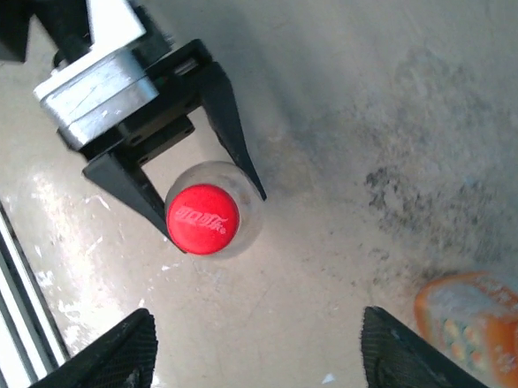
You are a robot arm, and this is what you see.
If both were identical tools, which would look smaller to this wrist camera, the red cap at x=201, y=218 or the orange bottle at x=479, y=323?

the orange bottle

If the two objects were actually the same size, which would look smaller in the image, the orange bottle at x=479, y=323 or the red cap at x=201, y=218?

the orange bottle

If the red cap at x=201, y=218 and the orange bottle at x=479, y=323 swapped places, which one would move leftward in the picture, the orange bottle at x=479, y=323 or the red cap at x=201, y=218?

the orange bottle

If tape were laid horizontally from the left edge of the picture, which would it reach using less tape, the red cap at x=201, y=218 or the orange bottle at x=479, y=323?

the red cap

